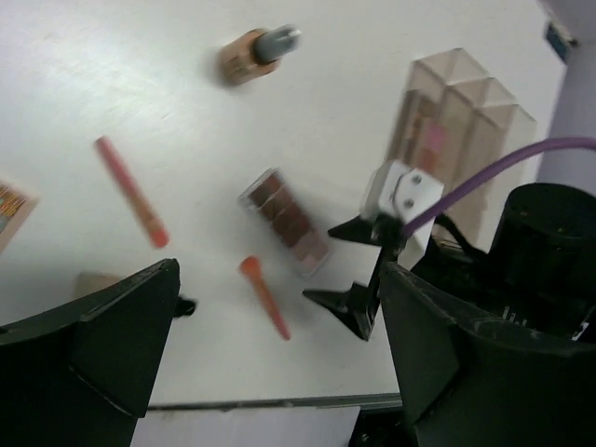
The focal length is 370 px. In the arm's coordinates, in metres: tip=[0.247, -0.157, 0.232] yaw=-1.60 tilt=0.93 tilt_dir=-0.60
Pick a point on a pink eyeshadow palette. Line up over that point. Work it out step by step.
Pink eyeshadow palette: at (270, 197)
Where the gripper would land: (143, 216)
Offset right in the picture ≈ 0.129 m
Offset up in the picture ≈ 0.012 m
Picture right, in the arm's axes = (cos(yaw), sin(yaw)) = (cos(-1.60), sin(-1.60)) = (-0.029, -1.000)
Picture up, in the arm's axes = (-sin(yaw), cos(yaw)) = (1.000, -0.029)
Move = offset right × picture right + offset up × picture up = 0.129 × (-0.029, -1.000) + 0.012 × (1.000, -0.029) = (0.008, -0.129) m
New position = tip + move = (0.247, -0.157) + (0.008, -0.129) = (0.255, -0.286) m
Length of the move = √(0.008² + (-0.129)²) = 0.129 m
Lined up before the move (within 0.02 m)? 0.129 ≥ 0.02, so no
